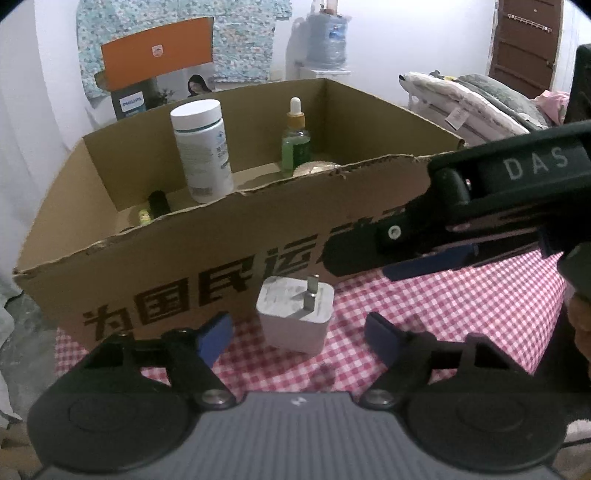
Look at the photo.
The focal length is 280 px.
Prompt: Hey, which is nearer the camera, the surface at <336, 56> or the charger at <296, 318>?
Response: the charger at <296, 318>

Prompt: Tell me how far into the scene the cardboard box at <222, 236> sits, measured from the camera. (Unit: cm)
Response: roughly 13.6 centimeters

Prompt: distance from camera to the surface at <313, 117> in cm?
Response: roughly 33.3 centimeters

